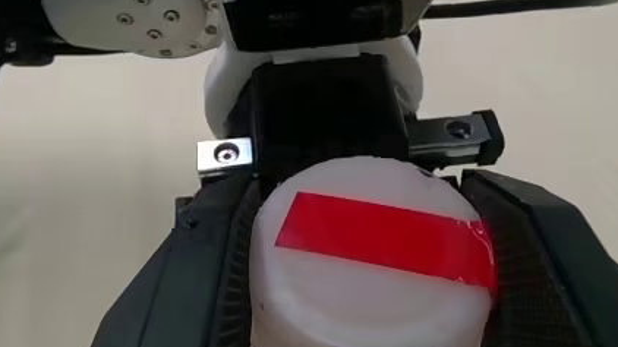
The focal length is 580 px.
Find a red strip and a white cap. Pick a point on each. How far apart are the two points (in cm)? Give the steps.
Red strip: at (396, 237), depth ≈ 8.4 cm
White cap: at (371, 343), depth ≈ 7.5 cm
Gap in the image plane ≈ 1.3 cm
Depth gap = 8.4 − 7.5 = 0.9 cm
Total distance = √(gap in the image plane² + depth gap²) = √(1.3² + 0.9²) = 1.6 cm
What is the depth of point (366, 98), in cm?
13.1
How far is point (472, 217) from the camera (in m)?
0.086
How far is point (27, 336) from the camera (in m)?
0.252
